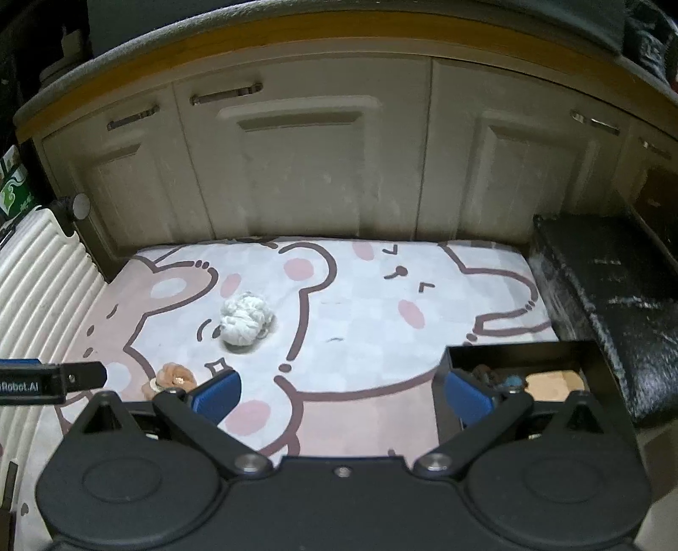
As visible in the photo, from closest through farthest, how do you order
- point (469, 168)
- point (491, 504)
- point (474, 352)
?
point (491, 504)
point (474, 352)
point (469, 168)

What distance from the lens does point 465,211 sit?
47.1cm

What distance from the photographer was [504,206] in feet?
1.508

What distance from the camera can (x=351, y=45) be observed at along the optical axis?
27.5cm

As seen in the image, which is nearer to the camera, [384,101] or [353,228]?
[384,101]

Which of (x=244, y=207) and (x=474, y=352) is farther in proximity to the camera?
(x=244, y=207)

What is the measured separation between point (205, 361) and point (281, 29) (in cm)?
40.3

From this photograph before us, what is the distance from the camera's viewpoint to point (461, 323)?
1.290 ft

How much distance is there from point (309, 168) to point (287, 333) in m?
0.226

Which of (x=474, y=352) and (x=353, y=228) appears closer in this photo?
(x=474, y=352)

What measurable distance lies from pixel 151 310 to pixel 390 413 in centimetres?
35.3

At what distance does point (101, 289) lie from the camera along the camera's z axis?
44.0 cm

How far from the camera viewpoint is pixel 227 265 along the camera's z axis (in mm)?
454

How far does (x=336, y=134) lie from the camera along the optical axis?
0.374 m

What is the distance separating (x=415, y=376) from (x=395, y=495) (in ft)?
1.014

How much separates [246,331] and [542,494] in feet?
1.116

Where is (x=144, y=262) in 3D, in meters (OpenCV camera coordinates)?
(-0.351, -0.057, 0.471)

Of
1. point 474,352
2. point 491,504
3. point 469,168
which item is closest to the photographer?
point 491,504

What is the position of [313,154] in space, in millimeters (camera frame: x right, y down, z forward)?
(-41, -190, 394)

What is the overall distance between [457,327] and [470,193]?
0.706 feet

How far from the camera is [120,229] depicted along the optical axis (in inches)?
18.56

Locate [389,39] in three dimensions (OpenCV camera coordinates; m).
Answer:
(0.051, -0.289, 0.267)

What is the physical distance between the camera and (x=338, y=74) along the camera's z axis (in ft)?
1.023
